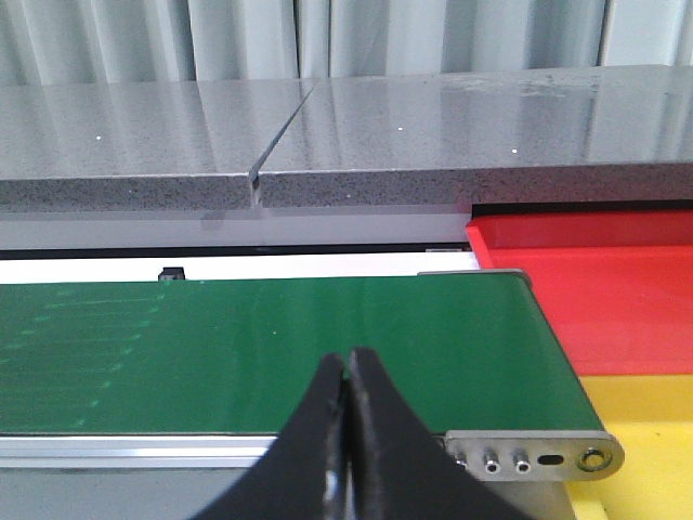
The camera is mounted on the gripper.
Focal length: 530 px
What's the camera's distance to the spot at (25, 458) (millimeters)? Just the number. 264
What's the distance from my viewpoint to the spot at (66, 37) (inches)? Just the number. 45.0
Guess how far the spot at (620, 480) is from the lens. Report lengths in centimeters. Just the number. 30.1
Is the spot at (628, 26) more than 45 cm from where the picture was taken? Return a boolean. True
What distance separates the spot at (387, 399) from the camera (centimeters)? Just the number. 9.2
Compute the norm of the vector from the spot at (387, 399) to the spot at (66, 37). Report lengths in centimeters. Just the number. 129.8
